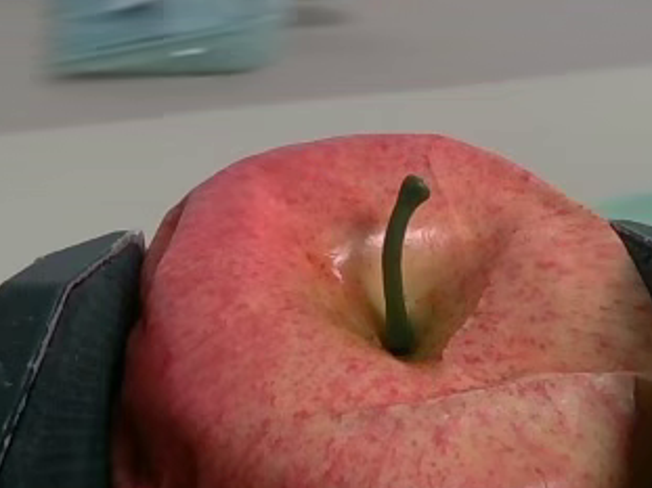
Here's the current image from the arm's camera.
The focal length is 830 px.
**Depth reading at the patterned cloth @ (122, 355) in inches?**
This photo doesn't show any patterned cloth.

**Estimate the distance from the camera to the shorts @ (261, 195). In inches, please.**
The camera can't see the shorts from here.

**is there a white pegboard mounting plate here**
no

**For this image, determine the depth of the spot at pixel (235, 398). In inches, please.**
2.9 in

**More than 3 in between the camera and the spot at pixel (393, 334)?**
yes

